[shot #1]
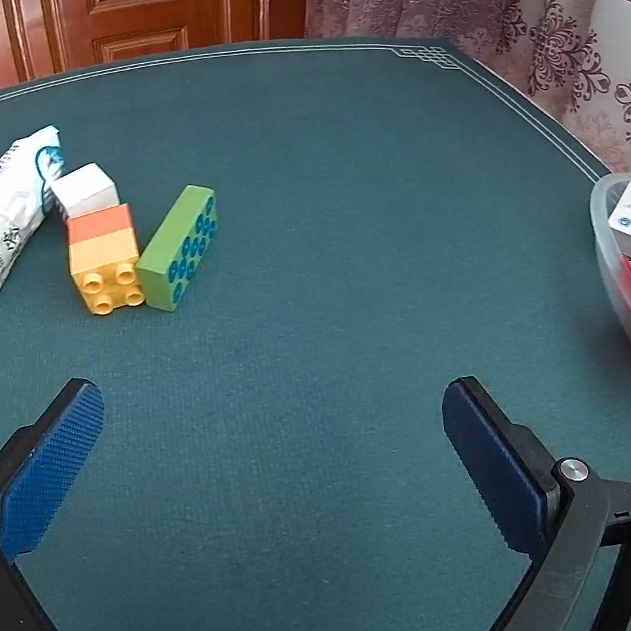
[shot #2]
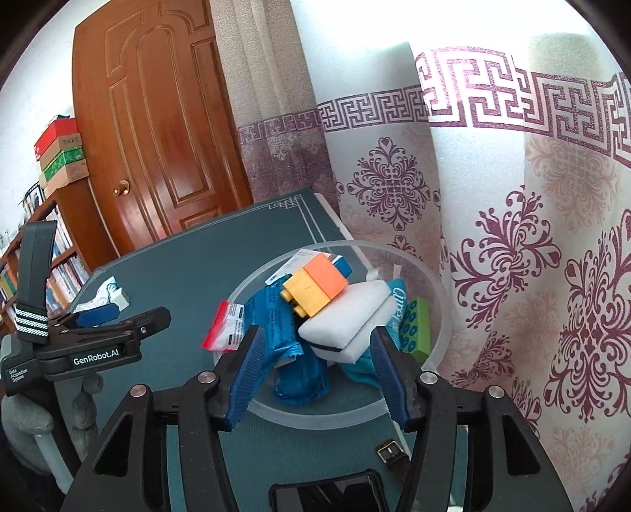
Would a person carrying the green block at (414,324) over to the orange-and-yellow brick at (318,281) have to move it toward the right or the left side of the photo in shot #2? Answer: left
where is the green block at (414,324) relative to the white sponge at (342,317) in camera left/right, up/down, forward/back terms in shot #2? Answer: 0.065 m right; 0.016 m down; 0.036 m forward
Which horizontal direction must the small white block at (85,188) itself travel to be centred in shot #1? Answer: right
